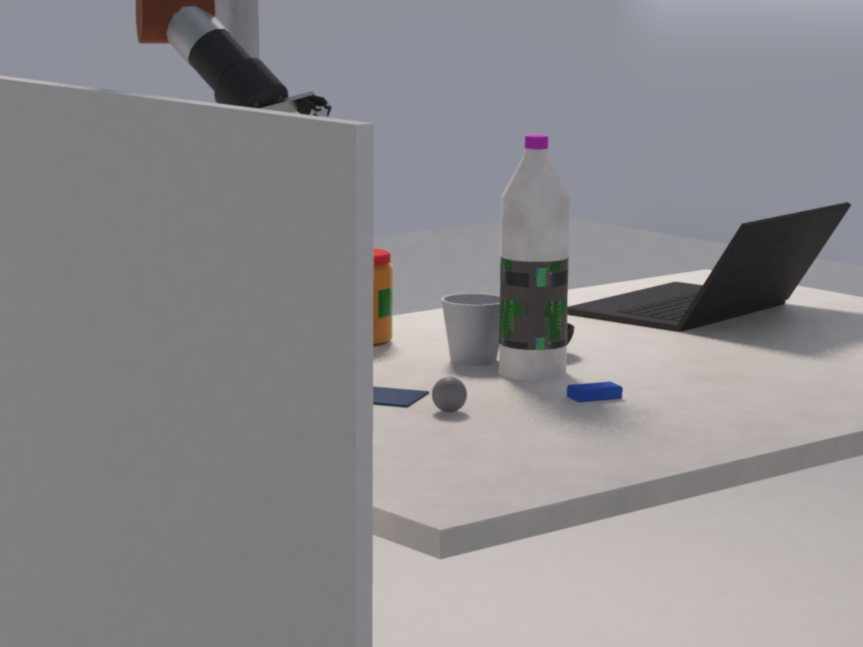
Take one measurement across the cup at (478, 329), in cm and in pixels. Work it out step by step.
True size ≈ 7.0 cm
Opposite edges: (446, 329), (498, 329)
Size in pixels = 498 - 446 = 52 px
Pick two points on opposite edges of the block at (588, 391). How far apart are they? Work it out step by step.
True size ≈ 7.0 cm
Opposite edges: (566, 394), (622, 389)
Size in pixels = √((622 - 566)² + (394 - 389)²) = 56 px
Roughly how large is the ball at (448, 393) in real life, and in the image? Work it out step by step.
True size ≈ 4.2 cm
Opposite edges: (437, 406), (461, 381)
Size in pixels = √((461 - 437)² + (406 - 381)²) = 35 px
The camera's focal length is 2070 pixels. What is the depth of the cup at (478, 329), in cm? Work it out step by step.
Distance = focal length × true size / size in pixels = 2070 × 7.0 / 52 = 278.7 cm
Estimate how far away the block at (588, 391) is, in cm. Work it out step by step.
Distance = focal length × true size / size in pixels = 2070 × 7.0 / 56 = 258.8 cm
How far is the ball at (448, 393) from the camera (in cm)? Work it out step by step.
Distance = focal length × true size / size in pixels = 2070 × 4.2 / 35 = 248.4 cm
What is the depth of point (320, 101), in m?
2.30
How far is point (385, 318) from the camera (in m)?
2.87
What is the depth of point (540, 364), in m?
2.67
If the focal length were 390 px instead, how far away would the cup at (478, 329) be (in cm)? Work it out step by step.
Distance = focal length × true size / size in pixels = 390 × 7.0 / 52 = 52.5 cm
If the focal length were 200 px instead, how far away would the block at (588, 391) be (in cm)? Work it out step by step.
Distance = focal length × true size / size in pixels = 200 × 7.0 / 56 = 25.0 cm
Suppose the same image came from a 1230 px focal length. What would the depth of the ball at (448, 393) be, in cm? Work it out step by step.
Distance = focal length × true size / size in pixels = 1230 × 4.2 / 35 = 147.6 cm
